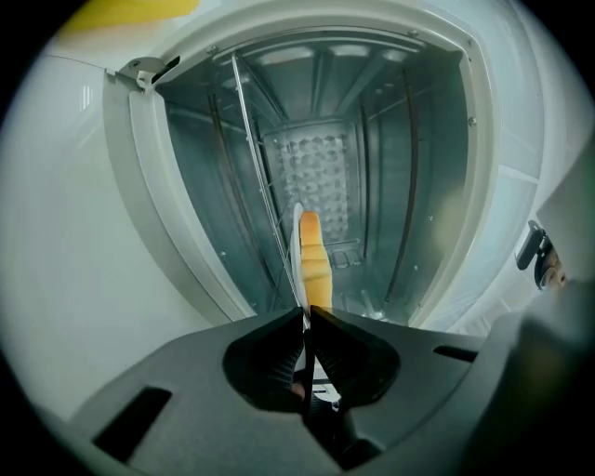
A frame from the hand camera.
<question>Distance of the spot at pixel (431, 253) relative to the spot at pixel (190, 305) (cm)? Tell me briefly.</question>
<answer>About 26.0 centimetres apart.</answer>
<question>Quick one: the spot at pixel (292, 127) nearer the lens than the spot at pixel (307, 156)? (Y/N)</question>
<answer>Y</answer>
<question>How distant is the spot at pixel (206, 333) from the spot at pixel (233, 289) (cm)? Tell me briefly.</question>
<answer>Around 9.3 centimetres, point to point.</answer>
<question>i need the depth for the spot at pixel (233, 289)
(Unit: cm) Answer in a sentence.</question>
<answer>I'd say 14.6 centimetres.</answer>
<question>At what distance from the camera does the spot at pixel (206, 333) appear (cm)? Answer in a sentence.</question>
<answer>Its depth is about 5.7 centimetres.</answer>
<question>Distance between the spot at pixel (307, 156) and the spot at pixel (335, 169) please
(Unit: cm) Answer in a sentence.</question>
<answer>I'd say 6.8 centimetres.</answer>
